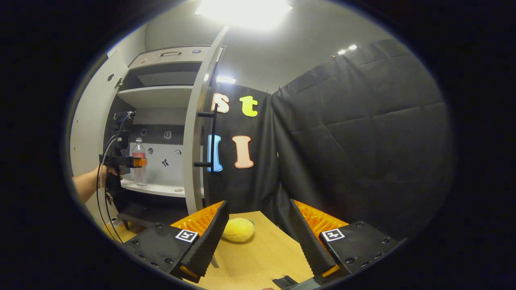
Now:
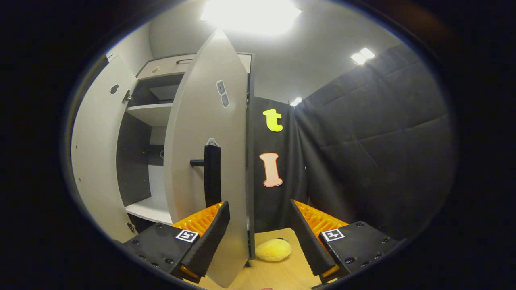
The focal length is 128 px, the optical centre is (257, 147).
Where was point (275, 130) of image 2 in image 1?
[250, 115]
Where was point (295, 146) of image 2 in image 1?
[268, 130]
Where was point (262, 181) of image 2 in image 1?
[233, 162]
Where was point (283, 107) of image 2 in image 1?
[260, 95]
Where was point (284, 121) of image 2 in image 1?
[260, 107]
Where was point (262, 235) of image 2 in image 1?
[230, 215]
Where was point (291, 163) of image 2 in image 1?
[264, 147]
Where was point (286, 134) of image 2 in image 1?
[261, 119]
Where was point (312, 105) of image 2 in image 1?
[287, 93]
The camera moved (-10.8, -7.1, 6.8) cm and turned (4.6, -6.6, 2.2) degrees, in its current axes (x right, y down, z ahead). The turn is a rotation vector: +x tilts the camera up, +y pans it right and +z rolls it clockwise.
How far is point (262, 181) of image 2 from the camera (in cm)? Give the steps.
Match in image 1: (233, 162)
Lens distortion: too large to triangulate
Depth by eye ≈ 93.3 cm
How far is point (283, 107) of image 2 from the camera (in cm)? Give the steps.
Match in image 1: (260, 95)
Lens distortion: too large to triangulate
Depth by eye ≈ 125.5 cm
